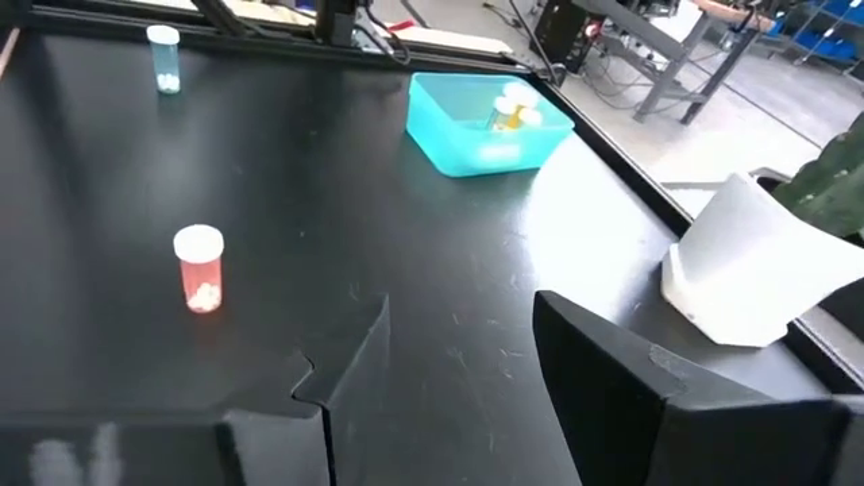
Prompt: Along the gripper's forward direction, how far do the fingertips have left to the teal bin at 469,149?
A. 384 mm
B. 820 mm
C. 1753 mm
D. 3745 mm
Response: A

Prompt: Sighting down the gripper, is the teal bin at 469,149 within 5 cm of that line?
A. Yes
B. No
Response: A

